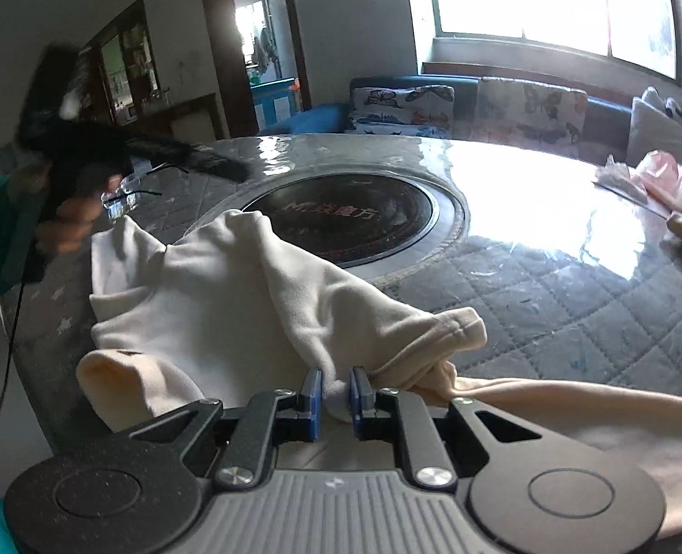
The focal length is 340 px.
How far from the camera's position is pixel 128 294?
255 mm

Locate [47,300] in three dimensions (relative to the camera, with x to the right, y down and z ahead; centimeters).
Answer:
(-36.2, 2.3, 30.1)

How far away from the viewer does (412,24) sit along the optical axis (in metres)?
1.549

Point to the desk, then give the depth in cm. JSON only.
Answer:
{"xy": [561, 290], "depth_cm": 21.6}

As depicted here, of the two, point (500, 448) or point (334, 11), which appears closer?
point (500, 448)

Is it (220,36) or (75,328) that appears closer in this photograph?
(75,328)

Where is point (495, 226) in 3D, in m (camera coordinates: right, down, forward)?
(0.148, -0.050, 0.299)

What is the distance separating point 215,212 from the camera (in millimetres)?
407

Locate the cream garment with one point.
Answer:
(226, 281)

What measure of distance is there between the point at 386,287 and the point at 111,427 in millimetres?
200

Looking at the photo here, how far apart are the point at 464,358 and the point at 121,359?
186 millimetres

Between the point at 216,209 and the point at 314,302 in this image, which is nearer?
the point at 314,302

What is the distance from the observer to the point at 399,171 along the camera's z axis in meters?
0.445

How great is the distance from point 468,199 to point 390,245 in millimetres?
127

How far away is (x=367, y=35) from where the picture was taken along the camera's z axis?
5.562ft

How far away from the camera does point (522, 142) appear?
1421mm

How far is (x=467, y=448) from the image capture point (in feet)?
0.220

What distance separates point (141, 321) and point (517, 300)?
264 millimetres

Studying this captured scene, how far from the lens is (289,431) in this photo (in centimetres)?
8.5
